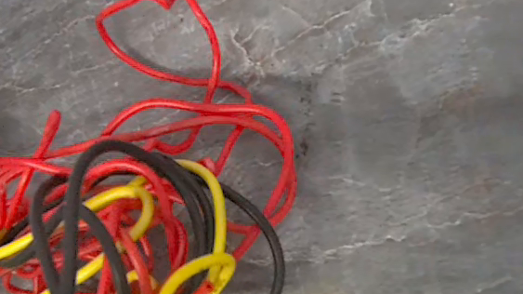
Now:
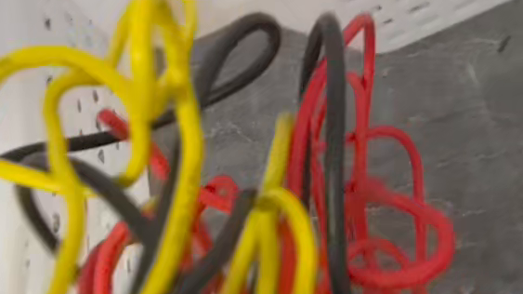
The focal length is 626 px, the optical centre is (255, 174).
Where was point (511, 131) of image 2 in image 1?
out of view
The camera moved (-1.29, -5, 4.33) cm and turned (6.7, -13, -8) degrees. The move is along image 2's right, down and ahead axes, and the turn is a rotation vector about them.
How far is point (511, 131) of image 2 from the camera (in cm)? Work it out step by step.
Match in image 1: out of view, so can't triangulate
Estimated depth ~ 18.6 cm
